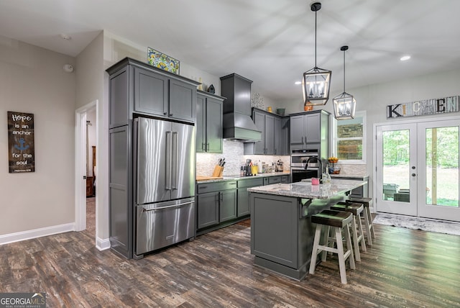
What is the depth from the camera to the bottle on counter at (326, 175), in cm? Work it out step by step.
Opposite edges: (326, 166), (329, 182)
True size parallel to the image plane ≈ 26.8 cm
Size in pixels = √((329 − 326)² + (182 − 166)²) = 16 px
Focal length ≈ 230 px
Depth = focal length × true size / size in pixels = 230 × 26.8 / 16 = 385.2 cm
